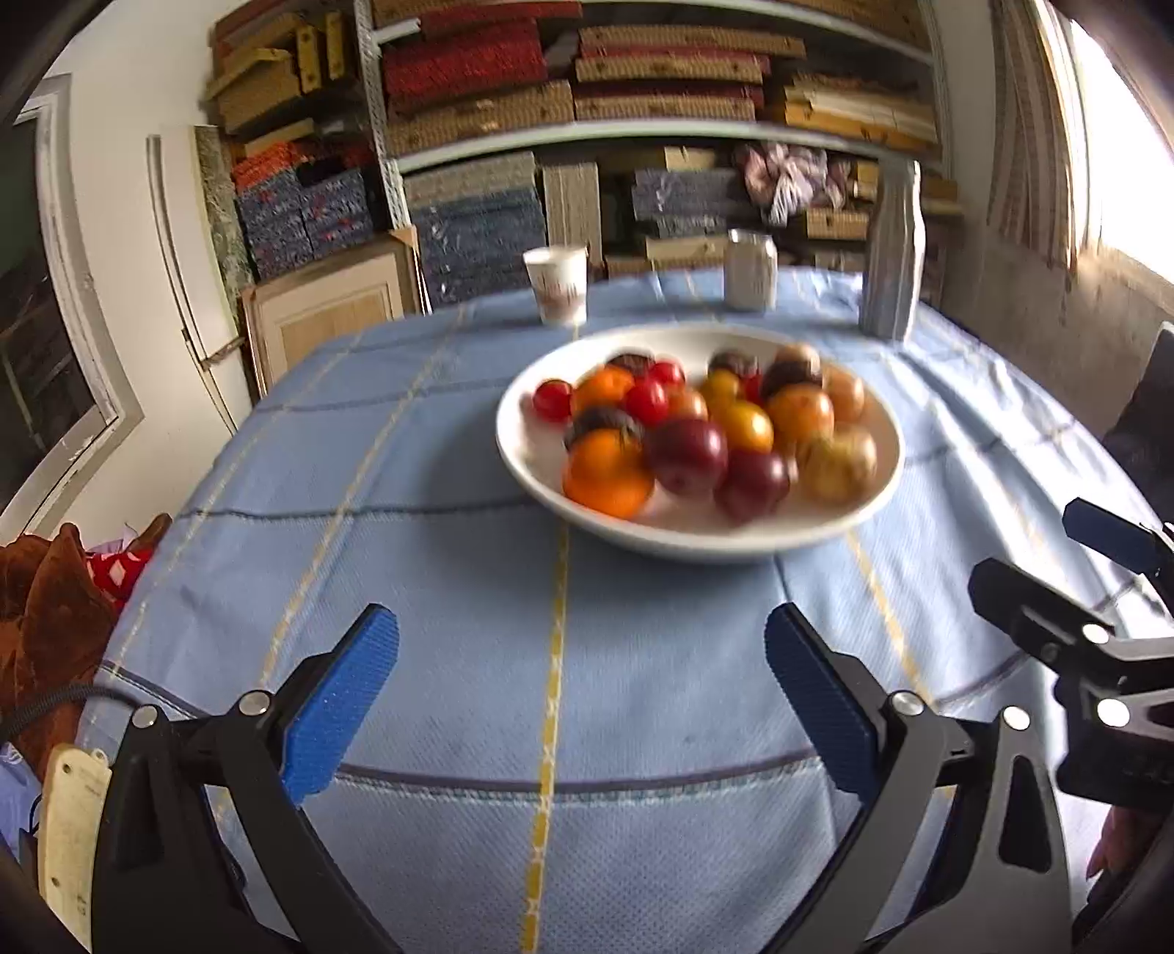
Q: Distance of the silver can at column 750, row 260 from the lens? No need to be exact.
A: 44 cm
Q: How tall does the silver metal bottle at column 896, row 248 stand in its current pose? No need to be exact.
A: 19 cm
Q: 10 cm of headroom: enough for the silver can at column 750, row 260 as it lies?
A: yes
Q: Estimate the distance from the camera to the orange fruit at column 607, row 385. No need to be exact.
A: 27 cm
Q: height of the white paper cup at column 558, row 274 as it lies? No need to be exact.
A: 8 cm
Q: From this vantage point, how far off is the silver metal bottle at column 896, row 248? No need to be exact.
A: 34 cm
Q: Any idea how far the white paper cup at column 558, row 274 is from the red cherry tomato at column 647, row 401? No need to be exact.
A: 28 cm
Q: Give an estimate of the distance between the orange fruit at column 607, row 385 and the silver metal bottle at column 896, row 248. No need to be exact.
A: 38 cm
